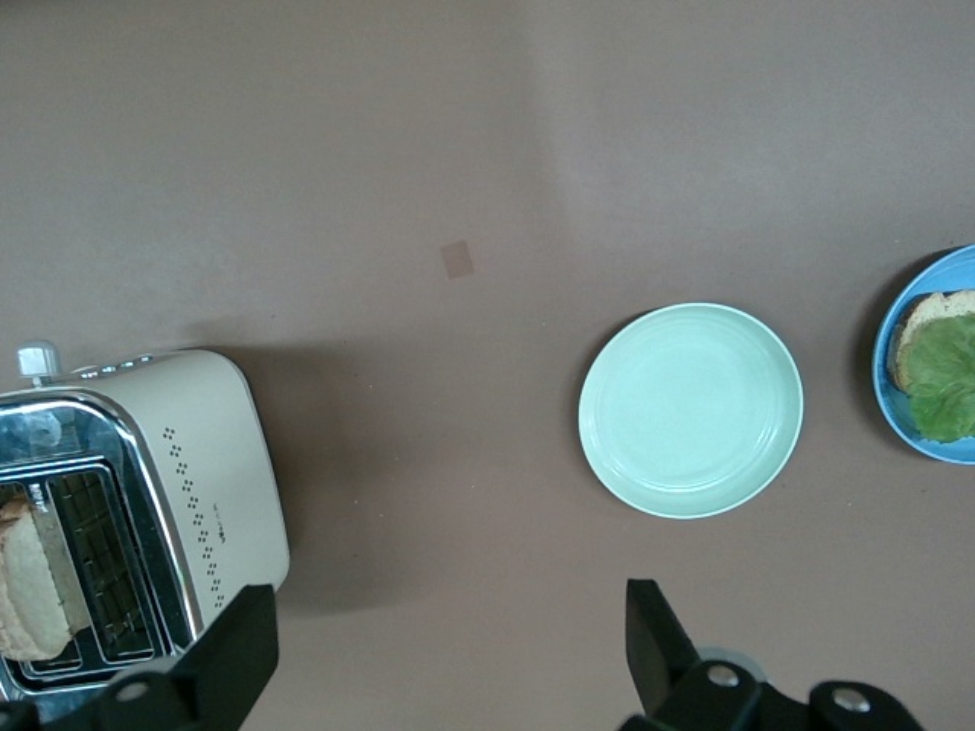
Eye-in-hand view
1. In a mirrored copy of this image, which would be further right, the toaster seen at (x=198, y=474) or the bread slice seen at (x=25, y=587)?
the bread slice
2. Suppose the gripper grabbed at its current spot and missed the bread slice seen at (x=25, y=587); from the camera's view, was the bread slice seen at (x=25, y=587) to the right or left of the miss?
left
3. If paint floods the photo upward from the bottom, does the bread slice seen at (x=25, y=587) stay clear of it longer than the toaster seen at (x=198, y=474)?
no
